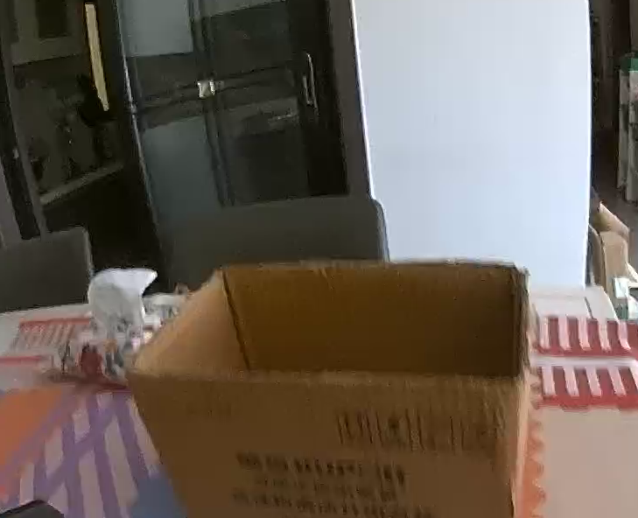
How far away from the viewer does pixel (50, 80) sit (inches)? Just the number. 111.4
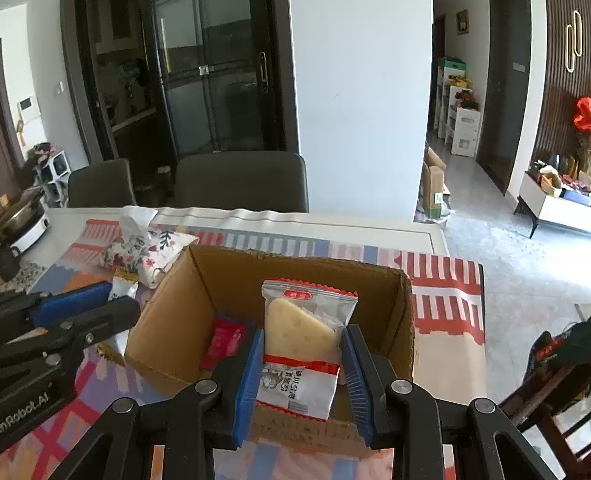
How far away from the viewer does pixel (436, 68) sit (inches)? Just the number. 128.9
